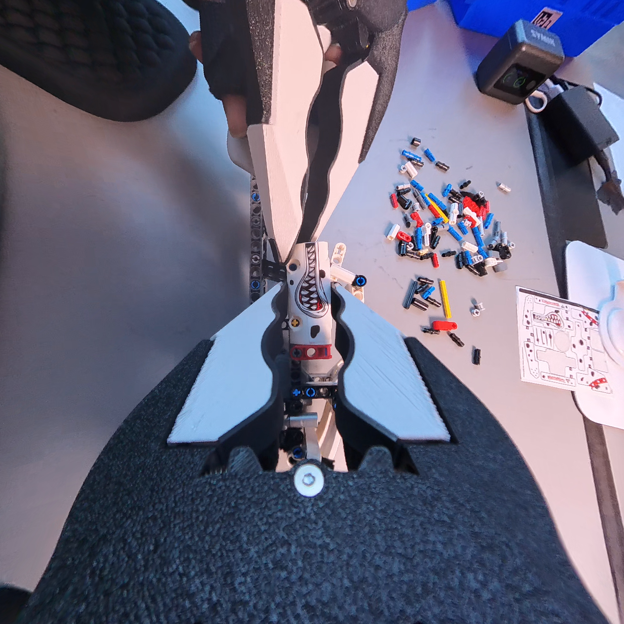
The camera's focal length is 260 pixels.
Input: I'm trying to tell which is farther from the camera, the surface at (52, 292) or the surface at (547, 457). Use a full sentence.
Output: Checking the surface at (52, 292) against the surface at (547, 457), the farther from the camera turns out to be the surface at (547, 457).
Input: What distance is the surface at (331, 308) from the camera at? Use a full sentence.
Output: The surface at (331, 308) appears at a camera distance of 13.6 centimetres.
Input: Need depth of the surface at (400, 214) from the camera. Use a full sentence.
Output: Seen from the camera, the surface at (400, 214) lies at a depth of 27.8 centimetres.
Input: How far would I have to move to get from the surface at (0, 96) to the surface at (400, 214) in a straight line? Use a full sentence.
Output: The actual distance between the surface at (0, 96) and the surface at (400, 214) is close to 34.1 centimetres.
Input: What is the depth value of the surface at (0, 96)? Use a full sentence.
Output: The camera is separated from the surface at (0, 96) by 19.6 centimetres.
